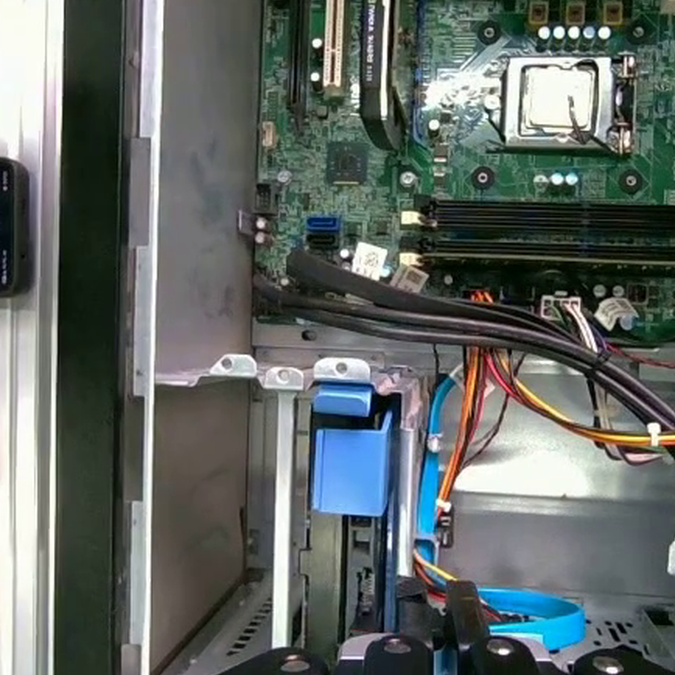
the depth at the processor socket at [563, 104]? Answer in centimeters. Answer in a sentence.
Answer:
In camera coordinates, the processor socket at [563, 104] has a depth of 30.7 centimeters.
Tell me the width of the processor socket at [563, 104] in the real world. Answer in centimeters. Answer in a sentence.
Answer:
A gripper closing on the processor socket at [563, 104] needs an opening of about 4.6 centimeters.
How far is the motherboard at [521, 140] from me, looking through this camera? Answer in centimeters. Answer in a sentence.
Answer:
From where the picture was taken, the motherboard at [521, 140] is about 31.2 centimeters away.
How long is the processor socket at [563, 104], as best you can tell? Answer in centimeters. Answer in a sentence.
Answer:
The physical length of the processor socket at [563, 104] comes to roughly 6.5 centimeters.
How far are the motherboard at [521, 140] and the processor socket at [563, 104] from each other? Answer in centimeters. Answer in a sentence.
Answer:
The processor socket at [563, 104] lies at a distance from the motherboard at [521, 140] of about 2.7 centimeters.
